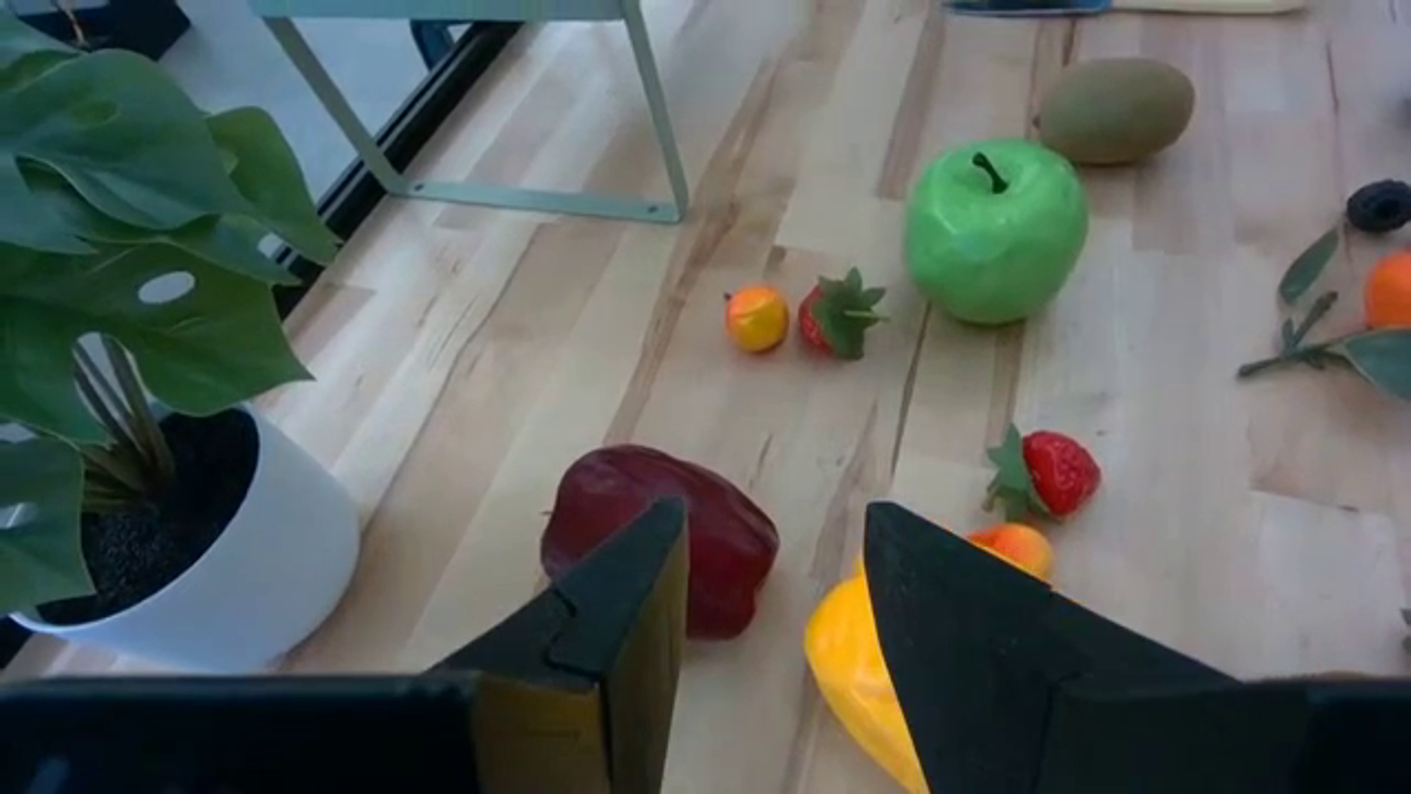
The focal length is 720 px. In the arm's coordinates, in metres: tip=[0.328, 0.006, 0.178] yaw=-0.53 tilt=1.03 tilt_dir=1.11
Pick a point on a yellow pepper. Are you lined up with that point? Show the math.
Yellow pepper: pixel (841, 636)
Going straight down, the gripper lands at: (803, 772)
Gap right in the picture: about 0.014 m
Gap up in the picture: about 0.025 m
Picture right, in the arm's axes = (cos(yaw), sin(yaw)) = (cos(-0.53), sin(-0.53)) = (0.863, -0.506)
Picture up, in the arm's axes = (-sin(yaw), cos(yaw)) = (0.506, 0.863)
Move = gap right * picture right + gap up * picture up = 0.014 * (0.863, -0.506) + 0.025 * (0.506, 0.863) = (0.025, 0.014) m
New position = tip + move = (0.328, 0.006) + (0.025, 0.014) = (0.353, 0.020) m
Length of the move = sqrt(0.025^2 + 0.014^2) = 0.029 m
Lined up (within 0.02 m)? 0.029 >= 0.02, so no
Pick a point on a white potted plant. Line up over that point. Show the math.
White potted plant: pixel (179, 537)
Going straight down, the gripper lands at: (803, 772)
Gap right in the picture: about -0.215 m
Gap up in the picture: about 0.068 m
Picture right, in the arm's axes = (cos(yaw), sin(yaw)) = (cos(-0.53), sin(-0.53)) = (0.863, -0.506)
Picture up, in the arm's axes = (-sin(yaw), cos(yaw)) = (0.506, 0.863)
Move = gap right * picture right + gap up * picture up = -0.215 * (0.863, -0.506) + 0.068 * (0.506, 0.863) = (-0.151, 0.167) m
New position = tip + move = (0.328, 0.006) + (-0.151, 0.167) = (0.177, 0.173) m
Length of the move = sqrt((-0.151)^2 + 0.167^2) = 0.225 m
Lined up to begin with (within 0.02 m)? 0.225 >= 0.02, so no
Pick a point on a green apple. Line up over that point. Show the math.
Green apple: pixel (997, 208)
Going straight down, the gripper lands at: (803, 772)
Gap right in the picture: about 0.095 m
Gap up in the picture: about 0.186 m
Picture right, in the arm's axes = (cos(yaw), sin(yaw)) = (cos(-0.53), sin(-0.53)) = (0.863, -0.506)
Picture up, in the arm's axes = (-sin(yaw), cos(yaw)) = (0.506, 0.863)
Move = gap right * picture right + gap up * picture up = 0.095 * (0.863, -0.506) + 0.186 * (0.506, 0.863) = (0.176, 0.112) m
New position = tip + move = (0.328, 0.006) + (0.176, 0.112) = (0.504, 0.118) m
Length of the move = sqrt(0.176^2 + 0.112^2) = 0.209 m
Lined up to begin with (within 0.02 m)? 0.209 >= 0.02, so no
